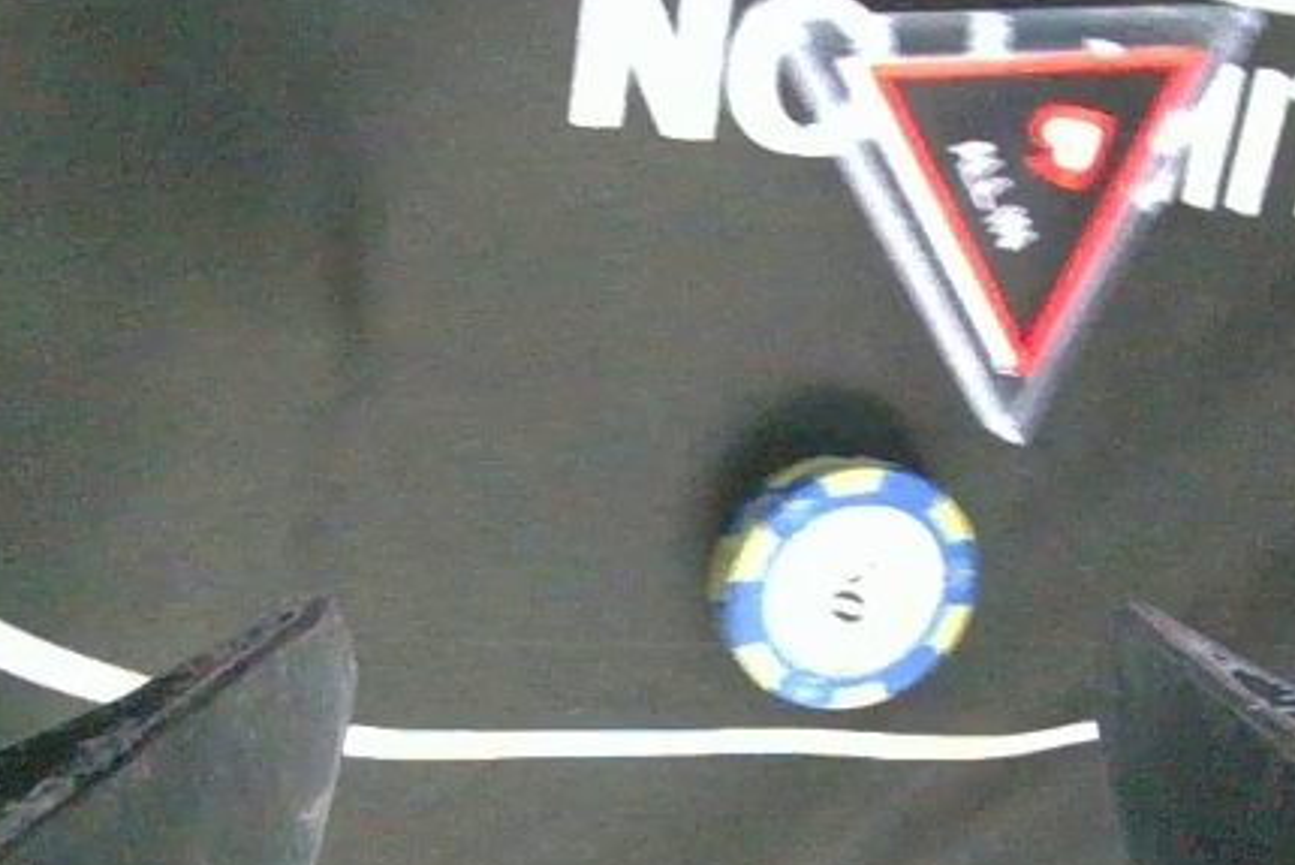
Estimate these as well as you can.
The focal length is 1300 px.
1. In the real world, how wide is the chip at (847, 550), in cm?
About 4.2 cm, judging by the image.
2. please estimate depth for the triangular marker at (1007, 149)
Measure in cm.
The camera is 18.2 cm from the triangular marker at (1007, 149).
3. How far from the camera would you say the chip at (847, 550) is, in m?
Roughly 0.197 m.
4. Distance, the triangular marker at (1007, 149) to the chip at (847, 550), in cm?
About 6.3 cm, straight-line.
